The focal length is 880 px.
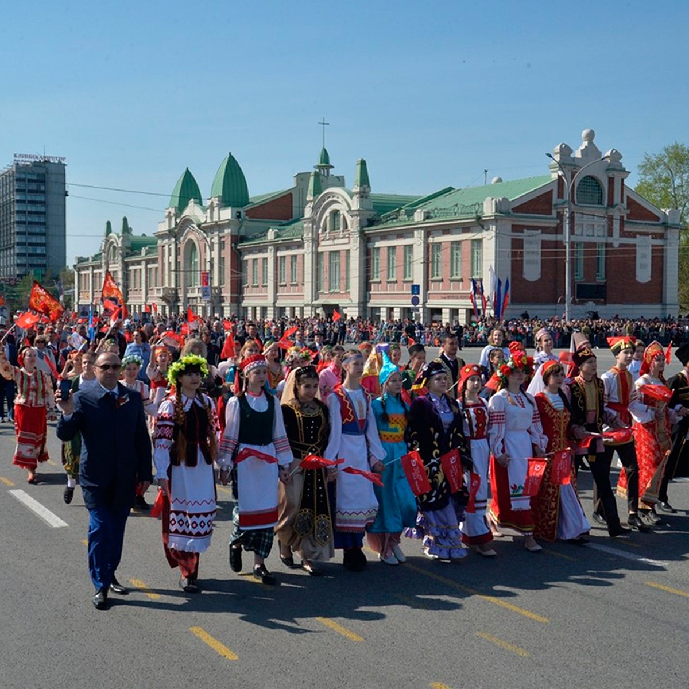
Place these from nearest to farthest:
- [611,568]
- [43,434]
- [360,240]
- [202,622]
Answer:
1. [202,622]
2. [611,568]
3. [43,434]
4. [360,240]

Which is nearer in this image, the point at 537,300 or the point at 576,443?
the point at 576,443

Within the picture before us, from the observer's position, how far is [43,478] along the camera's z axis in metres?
11.4

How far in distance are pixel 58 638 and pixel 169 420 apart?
170 centimetres

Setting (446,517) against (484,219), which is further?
(484,219)

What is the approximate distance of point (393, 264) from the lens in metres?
51.7

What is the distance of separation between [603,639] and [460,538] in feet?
7.09

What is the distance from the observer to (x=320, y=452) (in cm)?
729

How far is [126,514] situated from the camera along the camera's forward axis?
21.1ft

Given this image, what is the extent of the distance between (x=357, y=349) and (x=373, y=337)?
1396 inches

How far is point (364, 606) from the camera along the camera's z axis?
634 centimetres

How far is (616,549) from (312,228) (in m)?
52.1

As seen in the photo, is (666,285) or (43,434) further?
(666,285)

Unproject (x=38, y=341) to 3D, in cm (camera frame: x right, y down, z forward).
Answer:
(-488, -4, 1399)

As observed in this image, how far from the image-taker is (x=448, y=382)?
786cm

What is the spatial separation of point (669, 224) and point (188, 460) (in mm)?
49692

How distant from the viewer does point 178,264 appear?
257 ft

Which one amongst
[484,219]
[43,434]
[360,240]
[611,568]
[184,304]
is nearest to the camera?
[611,568]

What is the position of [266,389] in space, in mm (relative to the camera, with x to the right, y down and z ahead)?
(-628, 361, 7047)

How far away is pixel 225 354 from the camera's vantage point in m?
15.7

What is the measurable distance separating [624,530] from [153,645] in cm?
491

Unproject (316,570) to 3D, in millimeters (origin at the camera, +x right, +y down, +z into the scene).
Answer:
(-234, 1857, 7223)

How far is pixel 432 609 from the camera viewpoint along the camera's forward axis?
20.5ft
